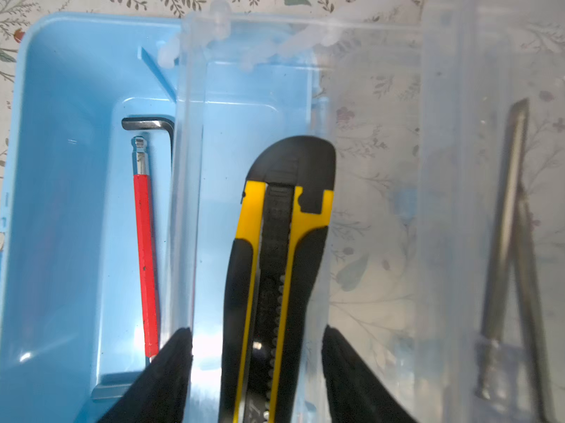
| range to the spot at (31, 43) (centimeters) | 11 |
| estimated depth of the spot at (186, 345) (centimeters) | 9 |
| Distance (the spot at (13, 25), the yellow knife seen at (284, 219)) (centimeters) | 28 |
